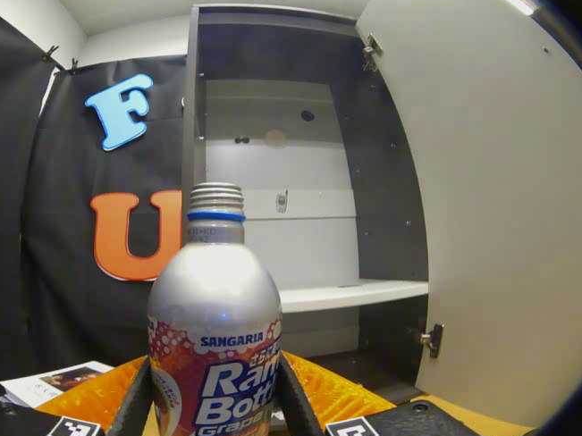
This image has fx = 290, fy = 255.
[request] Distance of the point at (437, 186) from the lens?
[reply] Approximately 37.8 centimeters.
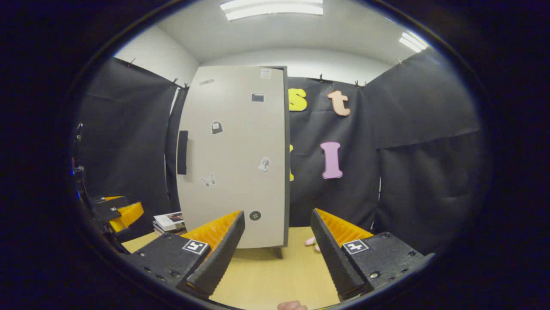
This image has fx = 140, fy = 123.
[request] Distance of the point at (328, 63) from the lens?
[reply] Approximately 96.6 centimeters.
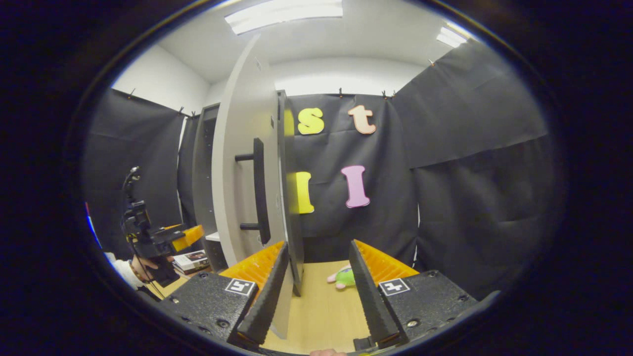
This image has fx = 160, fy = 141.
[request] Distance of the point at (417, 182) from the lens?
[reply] Approximately 76.8 centimeters.
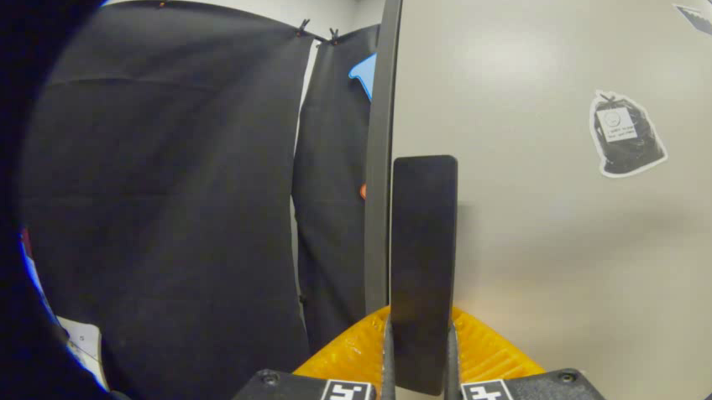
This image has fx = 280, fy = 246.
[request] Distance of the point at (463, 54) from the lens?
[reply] Approximately 14.0 centimeters.
